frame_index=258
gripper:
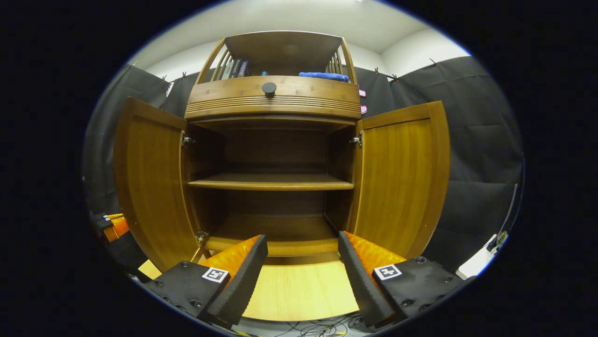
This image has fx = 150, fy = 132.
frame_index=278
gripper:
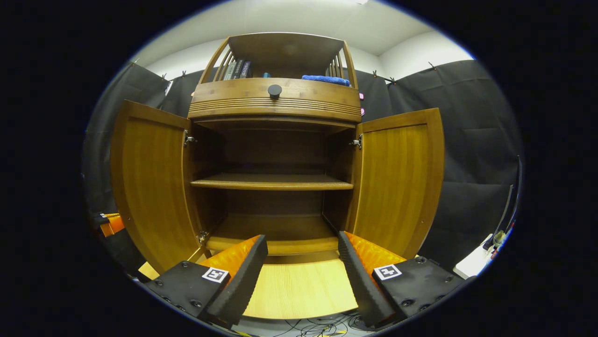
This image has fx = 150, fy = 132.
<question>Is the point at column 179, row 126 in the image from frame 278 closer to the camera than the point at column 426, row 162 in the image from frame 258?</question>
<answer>No</answer>
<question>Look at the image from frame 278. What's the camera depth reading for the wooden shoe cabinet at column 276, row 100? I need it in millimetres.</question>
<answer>About 404 mm</answer>
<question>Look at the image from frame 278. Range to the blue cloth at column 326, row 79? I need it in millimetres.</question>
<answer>About 454 mm</answer>
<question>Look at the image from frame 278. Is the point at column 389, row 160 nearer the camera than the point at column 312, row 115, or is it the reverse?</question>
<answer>The point at column 389, row 160</answer>
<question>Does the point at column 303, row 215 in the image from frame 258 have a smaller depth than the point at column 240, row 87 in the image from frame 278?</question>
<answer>No</answer>
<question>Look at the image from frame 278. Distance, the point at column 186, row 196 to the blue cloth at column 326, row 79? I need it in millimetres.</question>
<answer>About 675 mm</answer>
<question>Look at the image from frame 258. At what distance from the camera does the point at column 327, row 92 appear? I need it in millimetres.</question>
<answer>About 413 mm</answer>
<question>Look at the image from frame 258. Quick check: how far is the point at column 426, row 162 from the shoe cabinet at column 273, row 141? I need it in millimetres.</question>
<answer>About 713 mm</answer>
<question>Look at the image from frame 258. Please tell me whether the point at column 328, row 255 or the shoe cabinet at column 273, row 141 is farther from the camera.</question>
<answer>The shoe cabinet at column 273, row 141</answer>
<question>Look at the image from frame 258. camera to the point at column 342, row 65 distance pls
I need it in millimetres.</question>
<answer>About 952 mm</answer>
